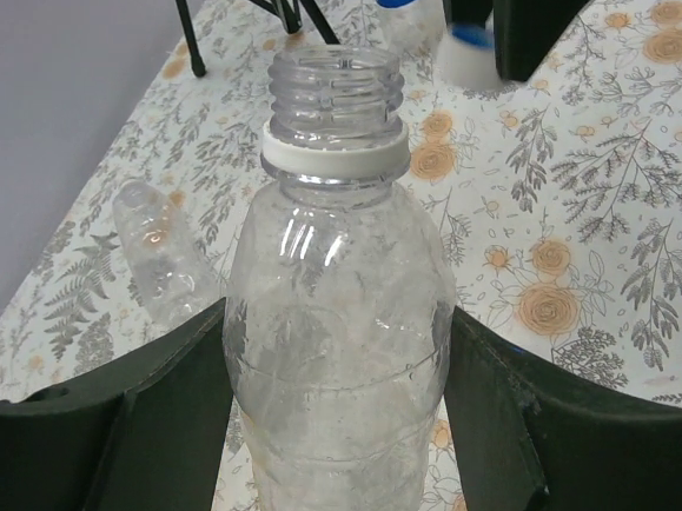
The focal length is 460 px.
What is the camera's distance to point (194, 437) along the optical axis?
0.101 metres

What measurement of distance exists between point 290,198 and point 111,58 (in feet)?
2.288

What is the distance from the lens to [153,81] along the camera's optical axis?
681 mm

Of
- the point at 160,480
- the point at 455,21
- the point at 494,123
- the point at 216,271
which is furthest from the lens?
the point at 216,271

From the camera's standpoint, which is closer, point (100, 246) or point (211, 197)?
point (211, 197)

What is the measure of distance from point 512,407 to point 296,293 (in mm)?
44

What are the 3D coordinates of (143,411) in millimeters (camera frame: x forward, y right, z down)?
(75, -32, 26)

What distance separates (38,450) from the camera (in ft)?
0.167

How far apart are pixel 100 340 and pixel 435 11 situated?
0.483 metres

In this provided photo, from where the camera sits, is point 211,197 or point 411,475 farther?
point 211,197

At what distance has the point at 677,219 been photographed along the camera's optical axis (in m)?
0.323

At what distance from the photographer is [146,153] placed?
0.605 metres

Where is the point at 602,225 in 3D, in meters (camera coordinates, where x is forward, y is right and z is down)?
(0.342, 0.196, -0.022)

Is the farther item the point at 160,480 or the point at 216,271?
the point at 216,271

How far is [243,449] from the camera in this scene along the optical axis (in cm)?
36.8

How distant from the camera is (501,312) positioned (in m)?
0.341

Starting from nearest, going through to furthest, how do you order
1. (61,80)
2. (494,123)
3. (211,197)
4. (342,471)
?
1. (342,471)
2. (494,123)
3. (211,197)
4. (61,80)

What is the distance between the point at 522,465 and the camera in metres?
0.076

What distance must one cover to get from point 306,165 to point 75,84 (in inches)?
26.38

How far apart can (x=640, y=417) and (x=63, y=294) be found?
1.980 ft

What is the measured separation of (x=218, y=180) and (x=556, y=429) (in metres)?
0.504

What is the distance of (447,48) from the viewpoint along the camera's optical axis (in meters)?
0.177

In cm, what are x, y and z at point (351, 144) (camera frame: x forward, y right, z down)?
(8.0, 0.2, -1.9)
